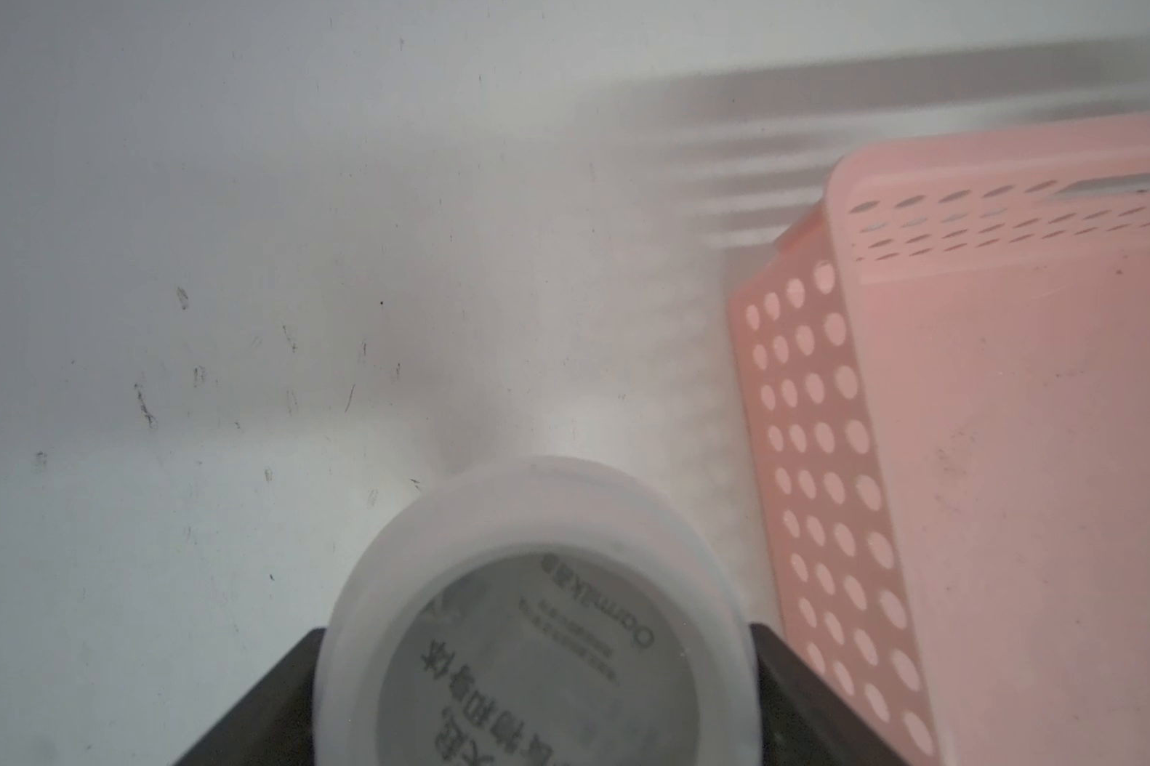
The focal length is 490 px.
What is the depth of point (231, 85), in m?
0.22
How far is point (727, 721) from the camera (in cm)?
7.8
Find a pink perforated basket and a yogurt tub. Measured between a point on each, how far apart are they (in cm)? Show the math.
Pink perforated basket: pixel (949, 325), depth ≈ 21.9 cm
Yogurt tub: pixel (538, 634), depth ≈ 8.4 cm
Difference across the image ≈ 20.0 cm
Depth difference = 21.9 − 8.4 = 13.5 cm
Total distance = √(difference across the image² + depth difference²) = √(20.0² + 13.5²) = 24.1 cm
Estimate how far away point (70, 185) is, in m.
0.21
